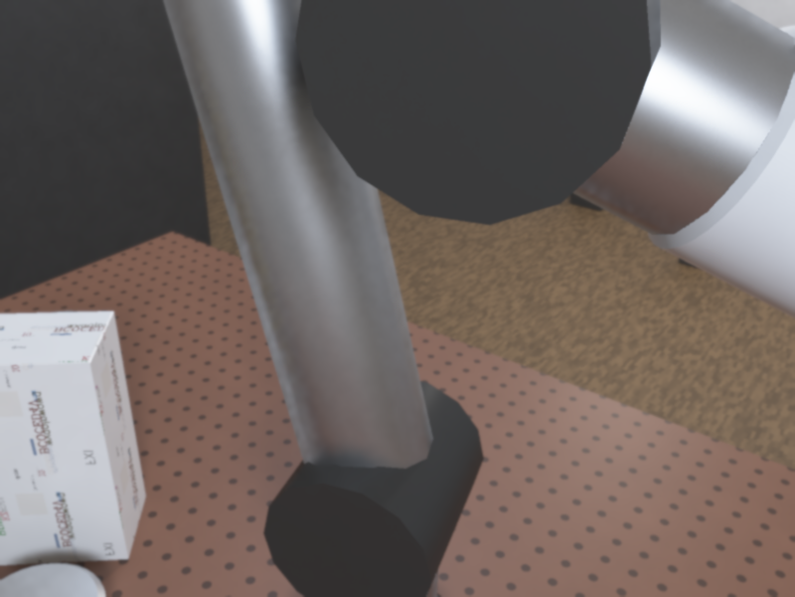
Can you tell how much farther the camera is from point (134, 410) than from point (285, 7)? Use centimeters. Reply in plain English.
43.9 centimeters behind.

camera to point (312, 293) distance pls
Use centimeters. Reply in plain English.
Its depth is about 33.9 centimeters.

what depth is point (75, 167) at
Use centimeters. Reply in plain English.
That's 195.4 centimeters.

Would you say point (411, 226) is behind point (262, 437), depth-wise, from the camera's view?
Yes

How far into the scene is point (19, 501), counting from the camera? Use centimeters. Reply in plain English.
About 54.5 centimeters from the camera.

Report the point-to-point distance between point (312, 293) and point (262, 437). Use centimeters. Reply in plain English.
Roughly 39.6 centimeters.

